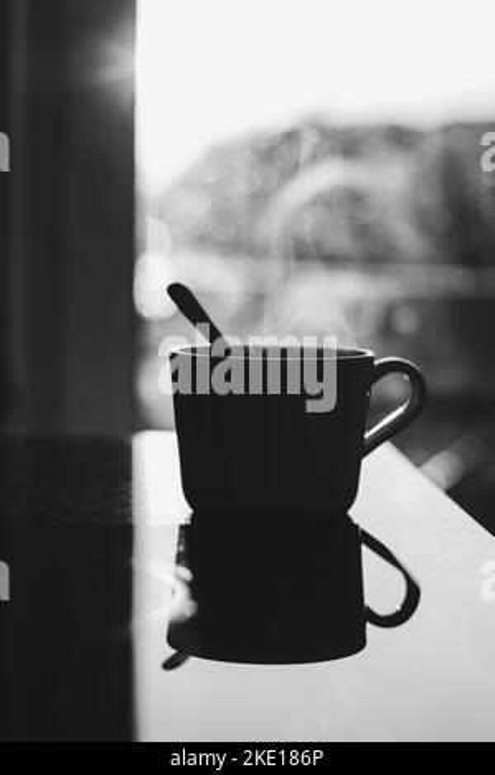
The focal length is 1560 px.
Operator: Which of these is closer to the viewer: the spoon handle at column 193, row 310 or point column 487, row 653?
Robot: Point column 487, row 653
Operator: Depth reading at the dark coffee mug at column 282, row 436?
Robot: 0.650 m
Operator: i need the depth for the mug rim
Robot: 0.695 m
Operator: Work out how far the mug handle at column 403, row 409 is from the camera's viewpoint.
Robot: 0.709 m
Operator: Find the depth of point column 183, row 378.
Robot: 0.668 m
